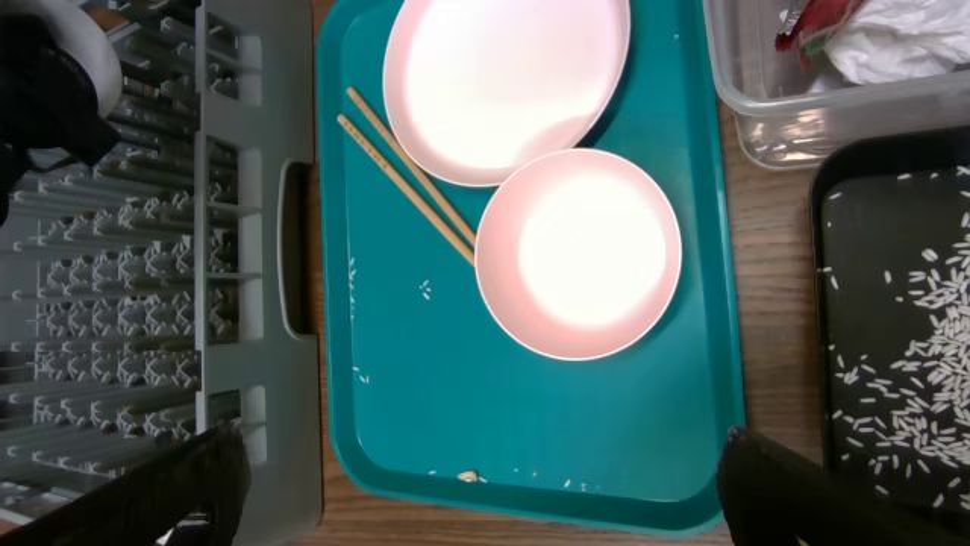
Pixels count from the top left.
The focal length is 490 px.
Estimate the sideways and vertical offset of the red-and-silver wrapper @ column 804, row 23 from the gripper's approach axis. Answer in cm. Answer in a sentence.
In gripper coordinates, pointing the fingers straight at the red-and-silver wrapper @ column 804, row 23 calls for a shift of 14.0 centimetres to the right and 8.1 centimetres up.
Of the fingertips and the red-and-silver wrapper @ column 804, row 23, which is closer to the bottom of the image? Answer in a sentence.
The fingertips are closer to the bottom edge than the red-and-silver wrapper @ column 804, row 23.
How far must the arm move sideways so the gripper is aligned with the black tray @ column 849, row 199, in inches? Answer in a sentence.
To line the gripper up with the black tray @ column 849, row 199, it needs to move 7.6 inches to the right.
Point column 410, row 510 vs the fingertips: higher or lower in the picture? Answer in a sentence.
In the picture, point column 410, row 510 appears lower than the fingertips.
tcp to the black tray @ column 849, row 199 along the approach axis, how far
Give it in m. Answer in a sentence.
The approach-axis offset between the TCP and the black tray @ column 849, row 199 is 0.180 metres.
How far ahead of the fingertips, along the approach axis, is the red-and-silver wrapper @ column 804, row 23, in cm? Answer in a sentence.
The remaining forward travel before the fingers are even with the red-and-silver wrapper @ column 804, row 23 is 16.7 centimetres.
